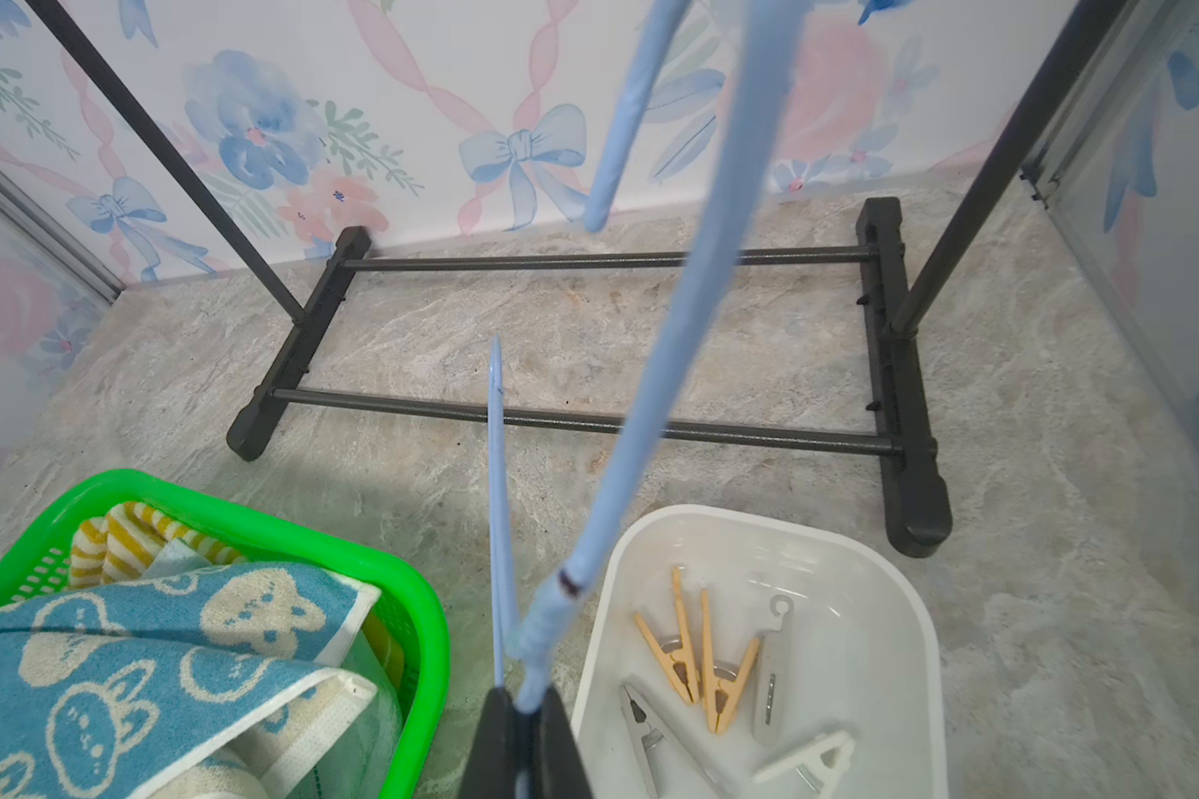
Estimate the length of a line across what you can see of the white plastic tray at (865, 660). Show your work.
True span ≈ 17.4 cm
Edge pixels: (579, 689), (940, 689)
Span in pixels = 940 − 579 = 361 px
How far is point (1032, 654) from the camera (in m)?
0.282
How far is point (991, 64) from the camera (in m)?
0.433
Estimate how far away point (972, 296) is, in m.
0.411
